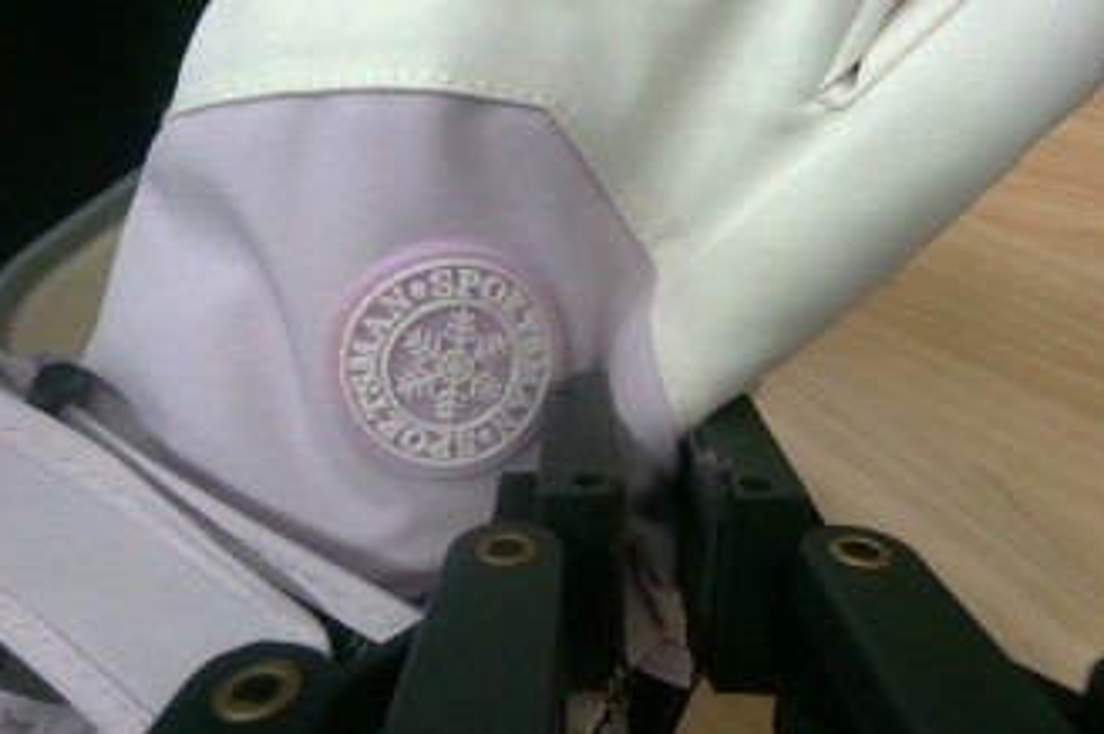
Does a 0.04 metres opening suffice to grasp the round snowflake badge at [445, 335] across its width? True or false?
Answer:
True
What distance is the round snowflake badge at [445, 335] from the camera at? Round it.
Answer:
That's 9 centimetres.
